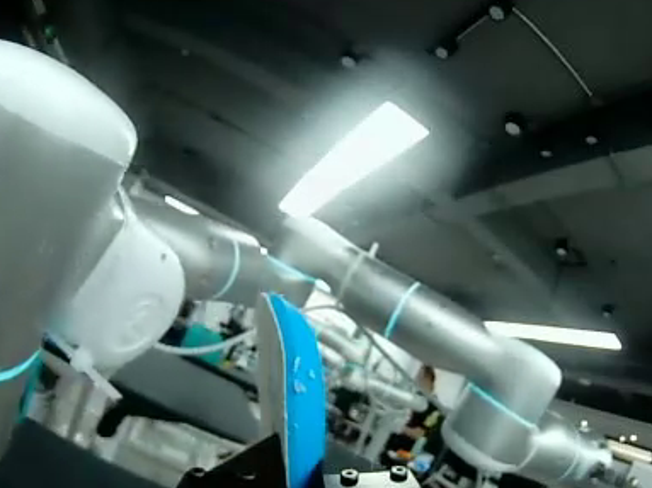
| the surface at (x=434, y=266) ↔ the surface at (x=278, y=106) distance (metres) | 2.22 |
| foreground pick, the surface at (x=434, y=266) vs the surface at (x=278, y=106) | surface at (x=278, y=106) |
| depth of the surface at (x=542, y=192) (metres) | 1.91 |
| the surface at (x=244, y=4) → the surface at (x=542, y=192) length (metres) | 2.08 |
| depth of the surface at (x=116, y=60) (metres) | 2.49 |
| distance camera to the surface at (x=244, y=4) (metres) | 1.78 |
| the surface at (x=274, y=0) z-depth (metres) | 1.72 |
| the surface at (x=354, y=157) depth (metres) | 1.90 |
